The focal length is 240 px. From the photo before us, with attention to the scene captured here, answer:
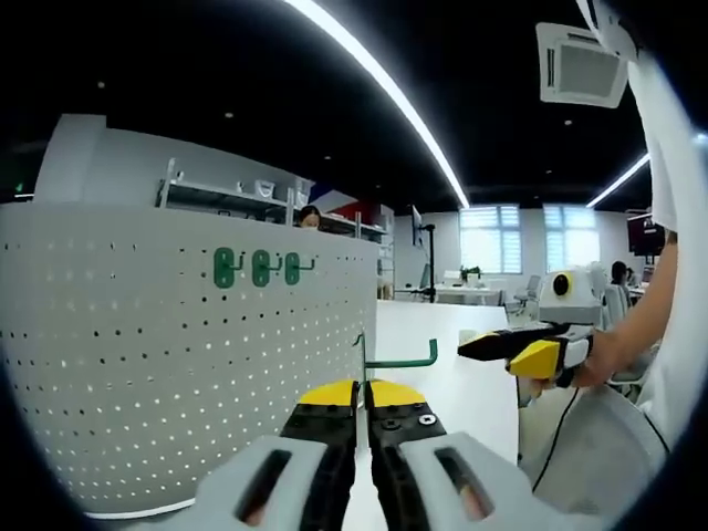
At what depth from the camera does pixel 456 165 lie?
3588 mm

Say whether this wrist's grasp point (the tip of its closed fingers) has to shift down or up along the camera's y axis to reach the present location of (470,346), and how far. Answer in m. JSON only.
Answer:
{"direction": "down", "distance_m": 0.021}

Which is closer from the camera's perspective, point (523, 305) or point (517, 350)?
point (517, 350)

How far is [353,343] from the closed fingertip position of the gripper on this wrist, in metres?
0.332

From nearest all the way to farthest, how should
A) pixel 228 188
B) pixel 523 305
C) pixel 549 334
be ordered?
pixel 549 334 → pixel 228 188 → pixel 523 305

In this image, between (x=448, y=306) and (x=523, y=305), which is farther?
(x=523, y=305)

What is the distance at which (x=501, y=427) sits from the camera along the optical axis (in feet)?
1.064

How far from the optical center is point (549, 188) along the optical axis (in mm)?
3556

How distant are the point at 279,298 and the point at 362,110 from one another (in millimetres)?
2676

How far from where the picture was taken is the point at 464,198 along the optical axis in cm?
464.3

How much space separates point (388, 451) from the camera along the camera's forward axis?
0.166 ft

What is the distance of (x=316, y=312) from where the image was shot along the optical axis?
14.02 inches

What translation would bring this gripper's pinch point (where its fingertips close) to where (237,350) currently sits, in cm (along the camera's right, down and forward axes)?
(-13.8, 4.4, 11.4)

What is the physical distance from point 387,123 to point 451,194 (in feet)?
10.277

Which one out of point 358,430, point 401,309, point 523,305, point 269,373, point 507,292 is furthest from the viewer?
point 507,292

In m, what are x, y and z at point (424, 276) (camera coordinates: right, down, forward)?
(0.640, 0.059, 2.186)

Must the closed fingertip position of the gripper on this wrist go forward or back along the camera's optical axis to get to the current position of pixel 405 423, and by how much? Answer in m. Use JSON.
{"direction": "back", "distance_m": 0.059}

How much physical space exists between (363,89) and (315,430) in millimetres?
2612

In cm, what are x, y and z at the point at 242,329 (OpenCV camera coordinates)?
(-13.5, 7.0, 24.7)

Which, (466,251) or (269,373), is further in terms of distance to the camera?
(466,251)

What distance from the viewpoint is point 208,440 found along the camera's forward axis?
0.599 feet

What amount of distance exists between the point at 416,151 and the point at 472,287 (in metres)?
2.366

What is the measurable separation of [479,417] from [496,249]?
5.709m

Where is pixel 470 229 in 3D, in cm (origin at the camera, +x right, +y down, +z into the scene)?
(286.9, -102.2, 538.9)

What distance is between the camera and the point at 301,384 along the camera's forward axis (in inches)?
12.77

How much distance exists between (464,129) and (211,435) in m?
3.534

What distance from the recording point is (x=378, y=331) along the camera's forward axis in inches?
44.59
